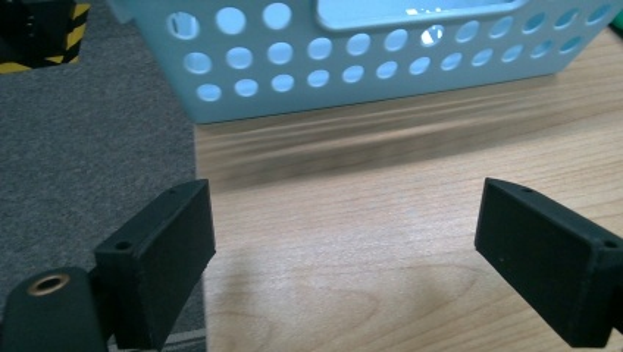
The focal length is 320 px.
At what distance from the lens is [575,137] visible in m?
0.150

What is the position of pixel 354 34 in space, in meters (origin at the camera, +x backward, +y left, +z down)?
(-0.117, -0.017, -0.052)

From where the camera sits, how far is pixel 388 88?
150mm

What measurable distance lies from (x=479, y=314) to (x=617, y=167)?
9.9 centimetres

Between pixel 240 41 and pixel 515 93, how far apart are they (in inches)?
5.52

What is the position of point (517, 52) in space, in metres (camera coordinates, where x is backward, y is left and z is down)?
(-0.145, -0.096, -0.057)

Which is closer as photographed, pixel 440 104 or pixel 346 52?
pixel 346 52

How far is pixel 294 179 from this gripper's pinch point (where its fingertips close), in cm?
2.9

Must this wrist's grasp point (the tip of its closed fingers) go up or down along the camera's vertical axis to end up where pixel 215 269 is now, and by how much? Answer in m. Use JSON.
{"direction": "down", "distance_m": 0.028}

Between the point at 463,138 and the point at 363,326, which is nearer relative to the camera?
the point at 363,326

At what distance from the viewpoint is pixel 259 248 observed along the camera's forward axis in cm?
12.1

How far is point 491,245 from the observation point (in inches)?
3.51

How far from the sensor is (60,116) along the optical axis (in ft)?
2.866

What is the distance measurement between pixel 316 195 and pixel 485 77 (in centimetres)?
10.5

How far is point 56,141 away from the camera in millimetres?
834

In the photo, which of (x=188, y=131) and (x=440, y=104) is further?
(x=188, y=131)

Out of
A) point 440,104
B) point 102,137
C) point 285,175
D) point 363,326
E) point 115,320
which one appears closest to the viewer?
point 115,320

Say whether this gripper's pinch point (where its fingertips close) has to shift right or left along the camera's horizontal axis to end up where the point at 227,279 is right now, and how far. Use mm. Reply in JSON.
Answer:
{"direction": "left", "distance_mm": 41}

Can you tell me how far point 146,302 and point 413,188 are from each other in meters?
0.108

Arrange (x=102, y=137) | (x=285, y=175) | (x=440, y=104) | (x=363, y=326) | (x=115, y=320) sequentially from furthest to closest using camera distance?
(x=102, y=137), (x=440, y=104), (x=285, y=175), (x=363, y=326), (x=115, y=320)

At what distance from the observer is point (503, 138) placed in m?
0.149

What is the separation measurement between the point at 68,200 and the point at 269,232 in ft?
2.770

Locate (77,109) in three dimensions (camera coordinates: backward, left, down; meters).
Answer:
(-0.888, 0.656, -0.187)

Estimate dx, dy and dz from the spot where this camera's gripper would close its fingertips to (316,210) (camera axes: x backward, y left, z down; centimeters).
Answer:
(-1.7, 0.8, 0.8)

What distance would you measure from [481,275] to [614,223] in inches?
2.50

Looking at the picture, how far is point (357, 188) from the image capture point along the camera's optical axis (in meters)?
0.135

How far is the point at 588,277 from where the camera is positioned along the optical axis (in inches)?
2.42
